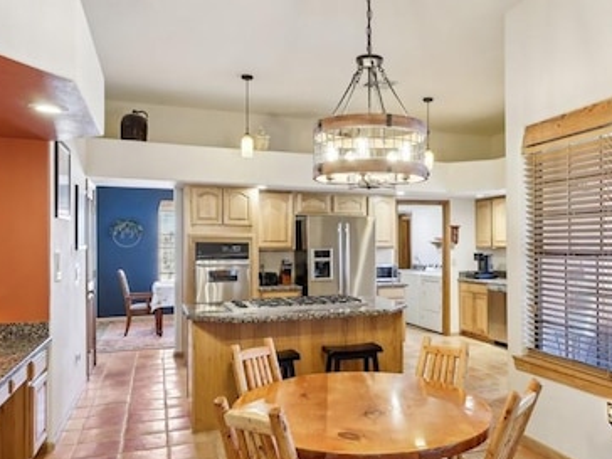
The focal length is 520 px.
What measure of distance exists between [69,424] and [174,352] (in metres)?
2.52

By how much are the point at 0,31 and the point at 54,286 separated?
202cm

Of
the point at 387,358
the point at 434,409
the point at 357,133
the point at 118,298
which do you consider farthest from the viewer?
the point at 118,298

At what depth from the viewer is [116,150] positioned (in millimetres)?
5513

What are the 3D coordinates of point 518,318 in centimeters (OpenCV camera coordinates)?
(146, 61, 337)

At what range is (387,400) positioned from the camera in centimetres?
230

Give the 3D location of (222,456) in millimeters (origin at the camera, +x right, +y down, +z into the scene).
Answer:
(-530, 1490, 3413)

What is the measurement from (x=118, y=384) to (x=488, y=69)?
471 cm

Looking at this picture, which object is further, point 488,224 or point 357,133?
point 488,224

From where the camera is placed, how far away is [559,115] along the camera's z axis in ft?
10.1

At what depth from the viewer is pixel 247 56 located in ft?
15.1

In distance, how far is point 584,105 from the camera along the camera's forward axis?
113 inches

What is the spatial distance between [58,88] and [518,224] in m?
2.77

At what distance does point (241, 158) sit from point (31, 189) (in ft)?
8.22

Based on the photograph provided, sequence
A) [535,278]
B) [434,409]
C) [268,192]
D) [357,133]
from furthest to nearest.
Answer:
[268,192], [535,278], [357,133], [434,409]

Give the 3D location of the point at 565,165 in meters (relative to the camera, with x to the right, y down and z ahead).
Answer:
(1.61, -0.39, 3.05)

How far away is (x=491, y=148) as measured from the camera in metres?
7.56

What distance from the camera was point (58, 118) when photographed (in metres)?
3.14

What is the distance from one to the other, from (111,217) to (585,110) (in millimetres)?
8968

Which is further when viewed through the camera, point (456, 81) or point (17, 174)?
point (456, 81)

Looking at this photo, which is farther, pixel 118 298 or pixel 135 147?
pixel 118 298

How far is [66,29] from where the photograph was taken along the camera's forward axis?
8.33 ft

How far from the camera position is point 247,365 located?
2.80 metres
